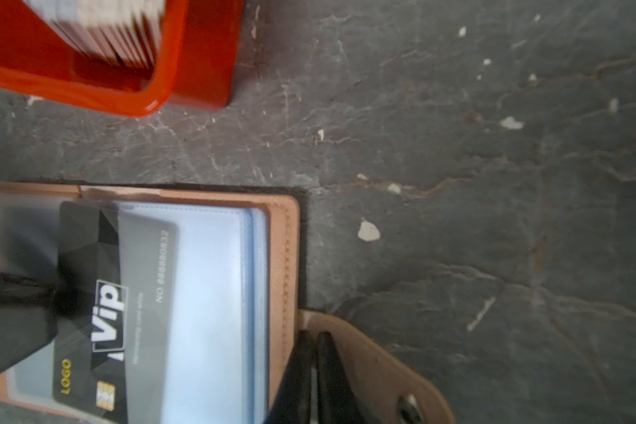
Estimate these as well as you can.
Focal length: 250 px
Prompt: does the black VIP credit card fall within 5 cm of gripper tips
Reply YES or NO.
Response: NO.

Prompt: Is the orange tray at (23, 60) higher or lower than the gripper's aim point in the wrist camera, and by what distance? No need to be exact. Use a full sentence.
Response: Seen from the wrist camera, the orange tray sits off the gripper axis vertically, at 9 cm up.

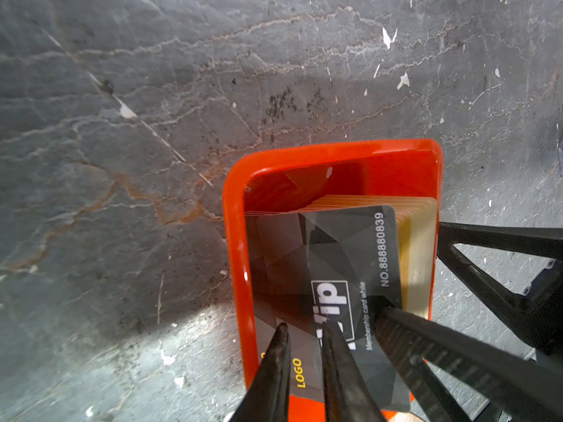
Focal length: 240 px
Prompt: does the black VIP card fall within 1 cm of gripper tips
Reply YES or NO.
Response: NO.

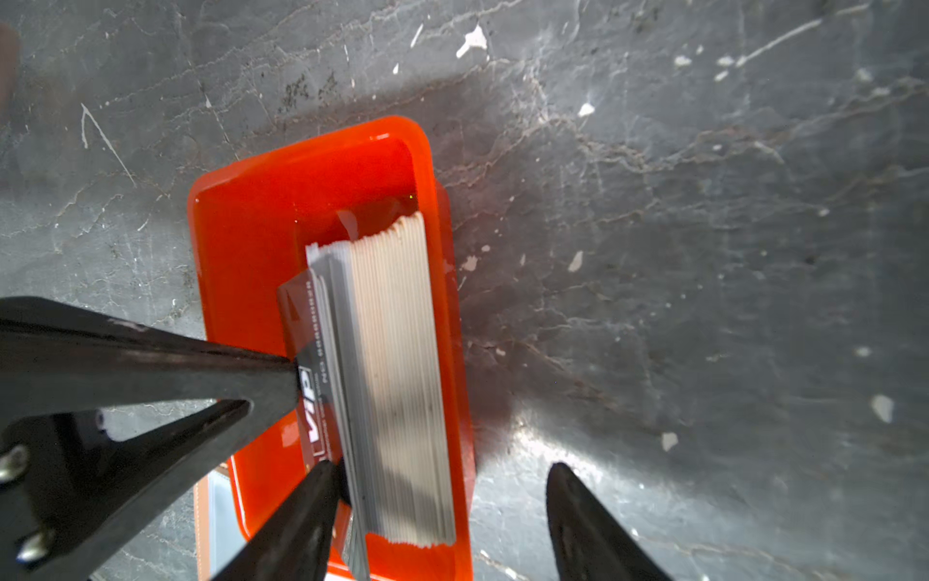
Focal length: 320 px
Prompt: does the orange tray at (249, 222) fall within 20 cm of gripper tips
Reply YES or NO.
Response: YES.

